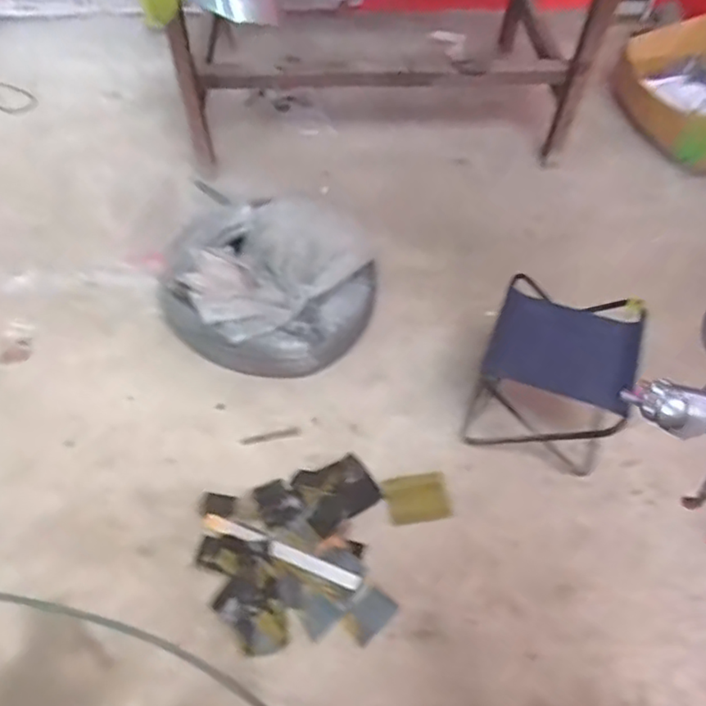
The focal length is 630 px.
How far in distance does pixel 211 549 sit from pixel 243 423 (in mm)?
332

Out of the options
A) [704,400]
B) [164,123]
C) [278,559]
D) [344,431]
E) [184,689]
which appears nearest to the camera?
[704,400]

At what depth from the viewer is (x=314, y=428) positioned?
1.509 meters

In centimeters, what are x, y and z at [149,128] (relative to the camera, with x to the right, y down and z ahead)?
(-66.0, -72.9, 203.0)

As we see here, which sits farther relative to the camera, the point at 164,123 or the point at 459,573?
the point at 164,123

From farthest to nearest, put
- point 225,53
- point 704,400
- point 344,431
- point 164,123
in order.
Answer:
point 225,53 → point 164,123 → point 344,431 → point 704,400

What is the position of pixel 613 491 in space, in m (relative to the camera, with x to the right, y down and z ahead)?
(0.609, 0.322, 1.462)

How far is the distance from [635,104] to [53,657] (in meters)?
2.386

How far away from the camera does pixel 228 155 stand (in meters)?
2.045

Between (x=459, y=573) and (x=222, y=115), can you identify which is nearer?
(x=459, y=573)

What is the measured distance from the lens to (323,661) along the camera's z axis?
1.220 metres

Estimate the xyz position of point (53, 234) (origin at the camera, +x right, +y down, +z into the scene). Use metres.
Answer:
(-0.905, -0.358, 1.893)

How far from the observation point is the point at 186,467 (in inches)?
56.77

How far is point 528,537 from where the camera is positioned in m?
1.414

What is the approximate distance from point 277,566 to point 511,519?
0.544 metres

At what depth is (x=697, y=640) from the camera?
1257 millimetres

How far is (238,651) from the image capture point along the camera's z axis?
1218mm

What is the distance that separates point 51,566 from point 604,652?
1.138 meters

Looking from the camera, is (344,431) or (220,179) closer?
(344,431)

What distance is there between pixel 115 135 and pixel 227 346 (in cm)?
106.3

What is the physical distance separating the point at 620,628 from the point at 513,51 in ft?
6.979

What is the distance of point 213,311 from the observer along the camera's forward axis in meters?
1.473

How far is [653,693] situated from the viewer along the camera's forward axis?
3.950 feet
